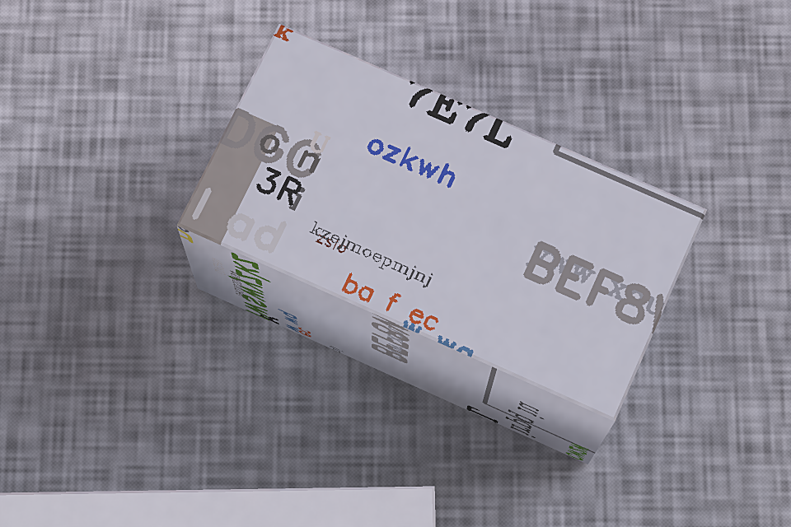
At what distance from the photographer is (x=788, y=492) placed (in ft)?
2.086

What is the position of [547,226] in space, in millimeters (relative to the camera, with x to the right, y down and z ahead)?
(44, -11, 580)

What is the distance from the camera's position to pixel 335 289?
574 mm

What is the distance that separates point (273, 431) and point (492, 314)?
10.2cm

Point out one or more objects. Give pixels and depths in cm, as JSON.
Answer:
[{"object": "box", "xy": [436, 243], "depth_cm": 57.8}]

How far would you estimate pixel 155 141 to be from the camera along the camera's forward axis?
664 millimetres

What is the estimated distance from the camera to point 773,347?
2.127 ft

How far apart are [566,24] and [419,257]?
137 mm

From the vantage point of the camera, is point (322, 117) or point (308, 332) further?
point (308, 332)

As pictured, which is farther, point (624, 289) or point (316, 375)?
point (316, 375)

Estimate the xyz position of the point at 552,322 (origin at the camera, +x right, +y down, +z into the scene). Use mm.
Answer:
(45, 17, 573)

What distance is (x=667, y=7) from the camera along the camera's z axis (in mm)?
679

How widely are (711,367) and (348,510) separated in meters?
0.150

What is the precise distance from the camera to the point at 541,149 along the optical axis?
0.586 m

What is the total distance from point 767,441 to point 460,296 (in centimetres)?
12.9

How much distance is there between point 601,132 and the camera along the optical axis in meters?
0.667

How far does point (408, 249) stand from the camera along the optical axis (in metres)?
0.578

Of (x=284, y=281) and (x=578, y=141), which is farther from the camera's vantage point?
(x=578, y=141)
